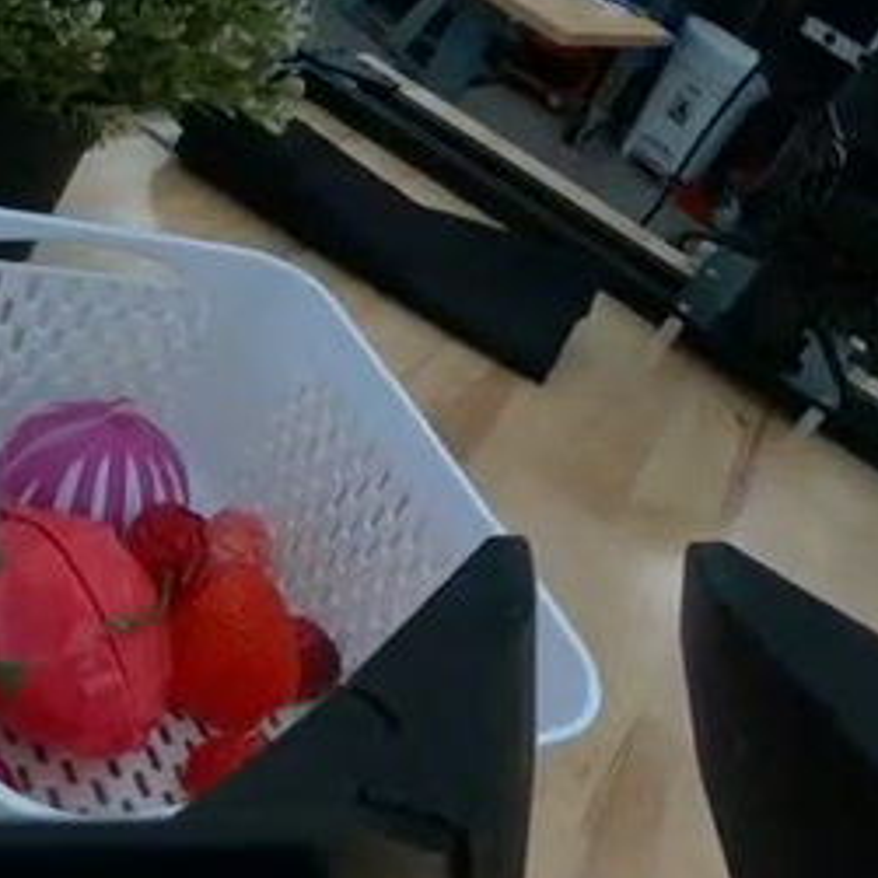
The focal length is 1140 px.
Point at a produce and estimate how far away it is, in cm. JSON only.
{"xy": [57, 610], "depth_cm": 26.0}
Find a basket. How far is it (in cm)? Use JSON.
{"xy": [190, 327], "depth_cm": 35.9}
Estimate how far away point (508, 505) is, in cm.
48.4
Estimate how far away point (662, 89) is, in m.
3.98
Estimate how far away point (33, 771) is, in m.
0.27
